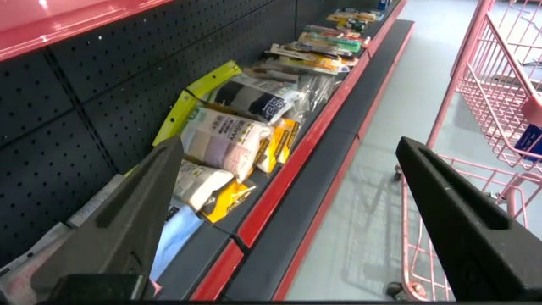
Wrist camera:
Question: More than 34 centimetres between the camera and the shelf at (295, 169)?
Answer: yes

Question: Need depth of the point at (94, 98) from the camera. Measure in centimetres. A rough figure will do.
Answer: roughly 51 centimetres

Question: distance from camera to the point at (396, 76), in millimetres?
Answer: roughly 1894 millimetres

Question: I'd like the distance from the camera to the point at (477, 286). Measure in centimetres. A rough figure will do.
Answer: roughly 8 centimetres

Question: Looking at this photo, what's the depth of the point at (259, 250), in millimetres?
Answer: roughly 883 millimetres

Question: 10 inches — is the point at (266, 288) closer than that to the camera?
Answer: no

